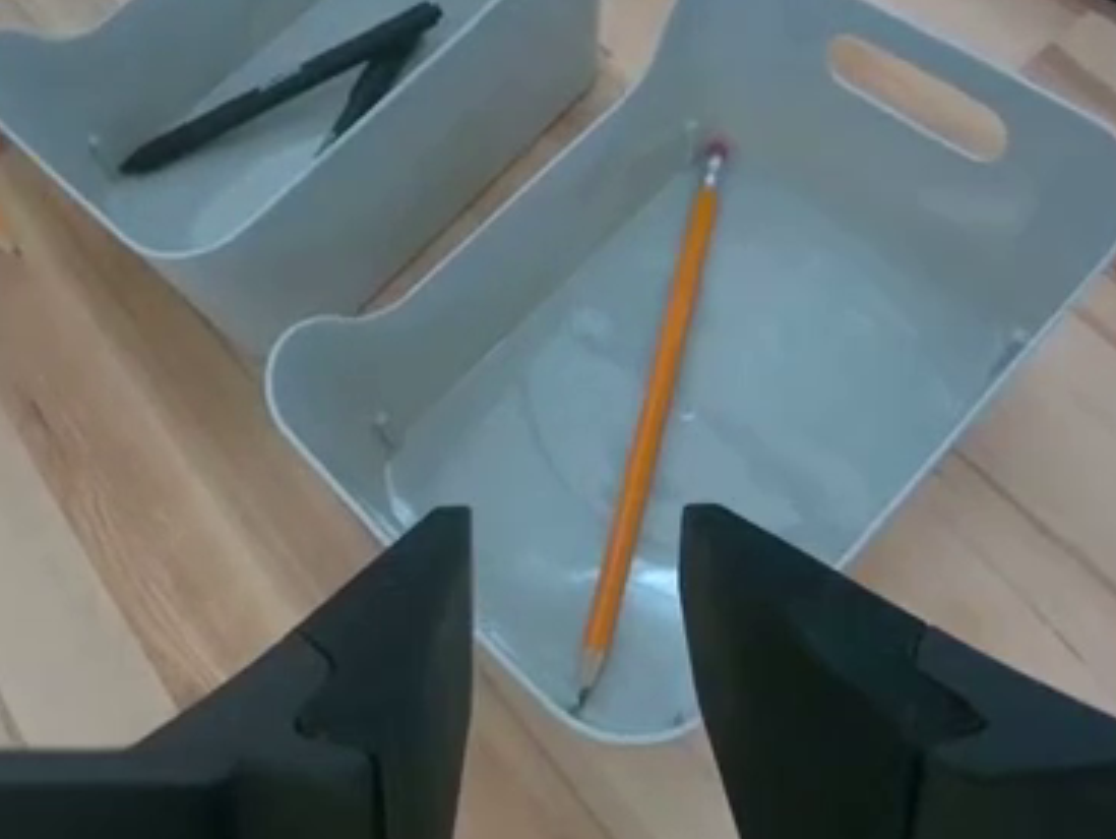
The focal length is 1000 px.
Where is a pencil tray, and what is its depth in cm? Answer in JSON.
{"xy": [916, 239], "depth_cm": 31.3}
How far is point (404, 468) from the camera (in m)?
0.317
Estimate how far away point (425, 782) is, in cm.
7.5
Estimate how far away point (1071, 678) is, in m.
0.261
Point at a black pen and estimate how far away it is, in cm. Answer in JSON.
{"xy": [407, 25], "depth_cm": 38.7}
